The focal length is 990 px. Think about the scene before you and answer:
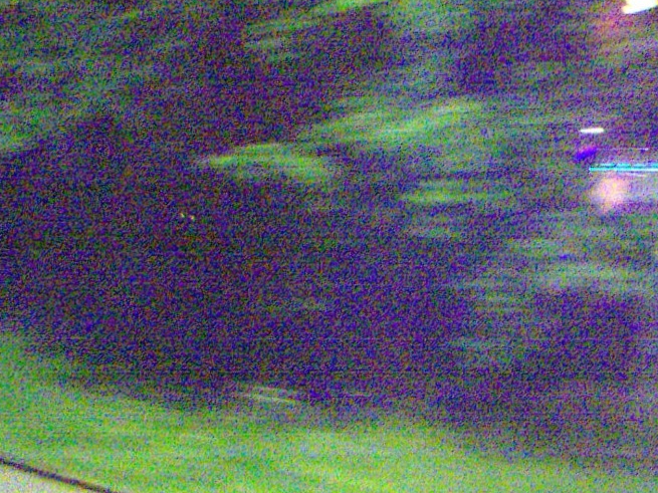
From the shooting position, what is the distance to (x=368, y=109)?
9751 mm

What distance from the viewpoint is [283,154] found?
31.7 ft

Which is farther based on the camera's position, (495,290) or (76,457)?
(495,290)

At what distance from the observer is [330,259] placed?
423 inches

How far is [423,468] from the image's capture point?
26.9 feet

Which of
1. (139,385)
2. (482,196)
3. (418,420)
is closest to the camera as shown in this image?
(482,196)

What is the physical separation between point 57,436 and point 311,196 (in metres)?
3.36

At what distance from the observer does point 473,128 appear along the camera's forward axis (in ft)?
30.8

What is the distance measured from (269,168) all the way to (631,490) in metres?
4.40

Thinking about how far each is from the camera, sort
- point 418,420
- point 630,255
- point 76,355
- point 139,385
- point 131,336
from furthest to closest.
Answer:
point 131,336
point 76,355
point 139,385
point 418,420
point 630,255

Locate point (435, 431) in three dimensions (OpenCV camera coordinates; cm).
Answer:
(111, 186, 1035)

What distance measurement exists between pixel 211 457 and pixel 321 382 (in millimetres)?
5212

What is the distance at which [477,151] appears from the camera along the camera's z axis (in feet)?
30.4

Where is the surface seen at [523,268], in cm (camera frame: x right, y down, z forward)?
(181, 17, 914)

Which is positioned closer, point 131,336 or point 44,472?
point 44,472

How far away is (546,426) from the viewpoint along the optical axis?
10.2m

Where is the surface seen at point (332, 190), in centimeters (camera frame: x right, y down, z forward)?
(7, -51, 967)

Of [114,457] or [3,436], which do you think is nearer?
[114,457]

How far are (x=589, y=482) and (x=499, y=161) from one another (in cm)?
301

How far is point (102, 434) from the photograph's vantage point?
939cm

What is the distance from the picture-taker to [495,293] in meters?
9.14

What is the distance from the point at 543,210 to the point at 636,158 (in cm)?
398

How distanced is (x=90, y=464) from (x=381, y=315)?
57.3ft
